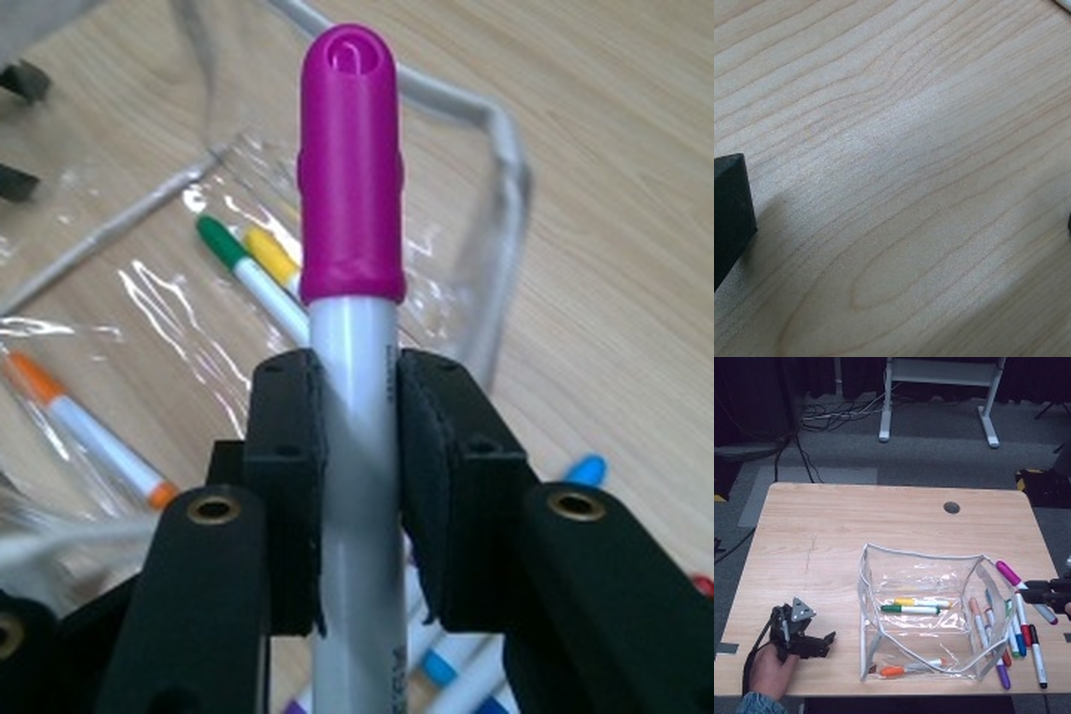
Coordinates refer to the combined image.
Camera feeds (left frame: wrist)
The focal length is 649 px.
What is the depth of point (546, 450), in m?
0.339
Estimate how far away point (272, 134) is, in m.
0.447
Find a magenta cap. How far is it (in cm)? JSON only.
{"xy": [352, 147], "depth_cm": 11.1}
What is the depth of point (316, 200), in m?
0.113
